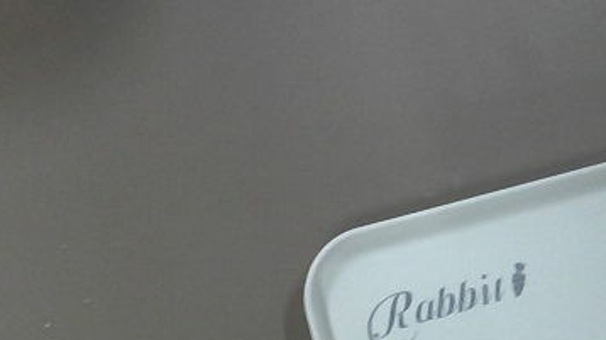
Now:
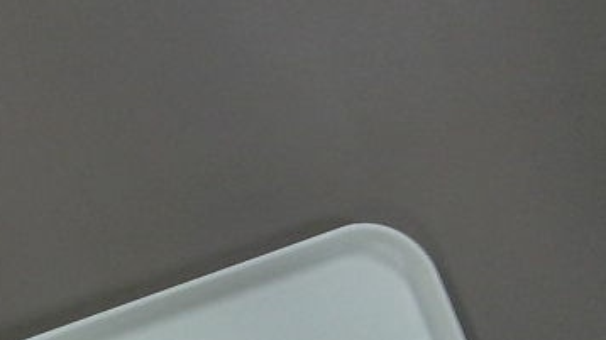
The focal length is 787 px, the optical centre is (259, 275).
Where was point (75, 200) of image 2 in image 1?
[554, 80]
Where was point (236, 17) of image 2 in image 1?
out of view
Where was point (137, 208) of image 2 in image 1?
[603, 92]
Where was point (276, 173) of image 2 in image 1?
out of view
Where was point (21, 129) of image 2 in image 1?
[513, 20]
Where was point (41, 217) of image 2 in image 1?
[527, 91]
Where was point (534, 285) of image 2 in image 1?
out of view
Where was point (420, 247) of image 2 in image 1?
out of view
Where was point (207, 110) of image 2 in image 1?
out of view
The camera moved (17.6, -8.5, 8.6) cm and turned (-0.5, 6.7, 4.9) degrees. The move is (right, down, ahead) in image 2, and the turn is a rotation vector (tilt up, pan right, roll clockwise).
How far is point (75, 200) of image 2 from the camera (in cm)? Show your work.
Match in image 1: (554, 80)
Lens distortion: small
Corrected for the turn = (554, 80) rotated by (0.5, -6.7, -4.9) degrees = (436, 60)
Disparity in x = 436 - 75 = 361 px
Pixels from centre = 436 - 259 = 177 px
Depth = (focal length * move right - pixels from centre * move ahead) / disparity = (787 * 17.6 - 177 * 8.6) / 361 = (13851.2 - 1522.2) / 361 = 12329 / 361 = 34.2 cm
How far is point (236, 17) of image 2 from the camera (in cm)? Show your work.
Match in image 1: out of view, so can't triangulate
Estimated depth ≈ 36.8 cm
